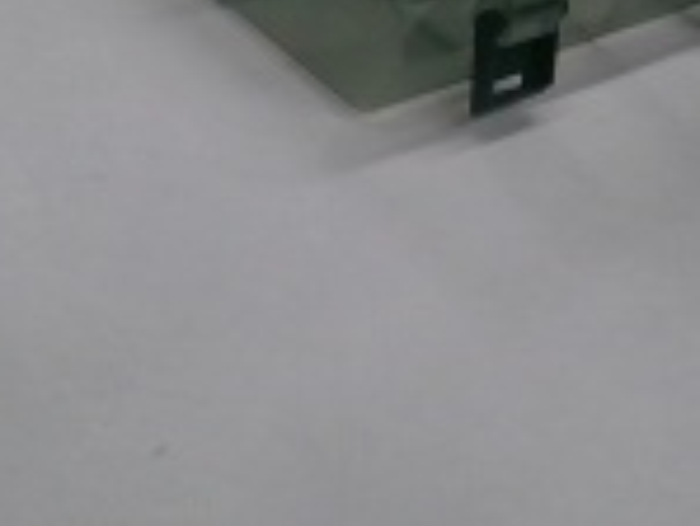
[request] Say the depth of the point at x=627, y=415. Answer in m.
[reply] 0.196 m.
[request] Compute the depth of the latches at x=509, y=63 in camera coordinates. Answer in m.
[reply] 0.244 m.
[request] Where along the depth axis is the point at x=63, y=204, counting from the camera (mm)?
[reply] 197 mm.
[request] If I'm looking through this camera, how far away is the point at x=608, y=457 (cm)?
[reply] 18.8 cm.
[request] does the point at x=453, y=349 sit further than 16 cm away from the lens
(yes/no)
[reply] Yes.
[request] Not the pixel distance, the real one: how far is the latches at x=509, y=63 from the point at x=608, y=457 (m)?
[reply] 0.099 m.
